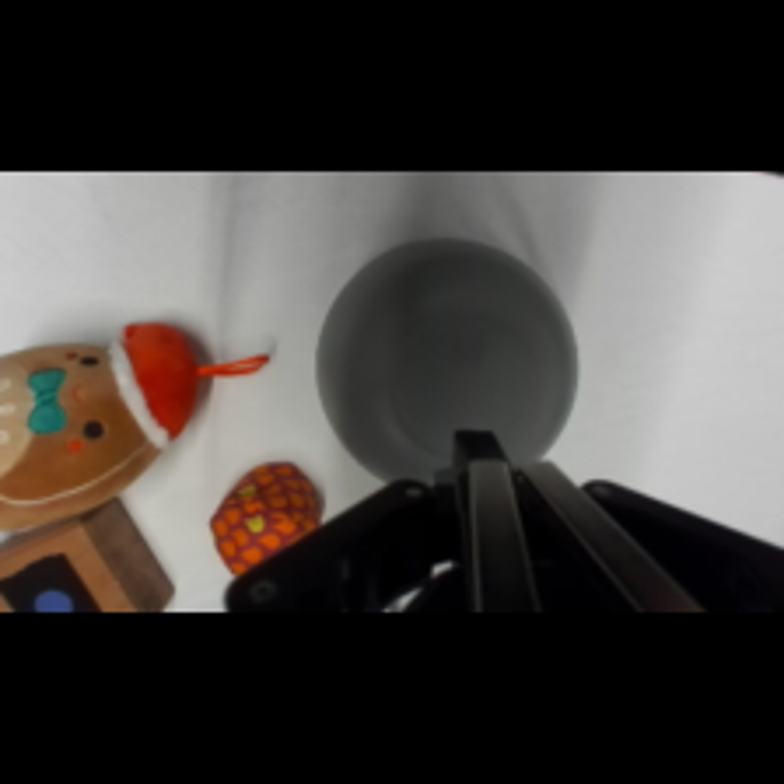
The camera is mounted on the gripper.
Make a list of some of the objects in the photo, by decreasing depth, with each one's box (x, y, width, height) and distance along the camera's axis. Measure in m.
brown wooden box: [0, 500, 175, 112], 0.268 m
orange patterned ball: [210, 466, 112, 108], 0.255 m
gray bowl: [318, 242, 260, 238], 0.232 m
gingerbread man plush toy: [0, 326, 270, 206], 0.213 m

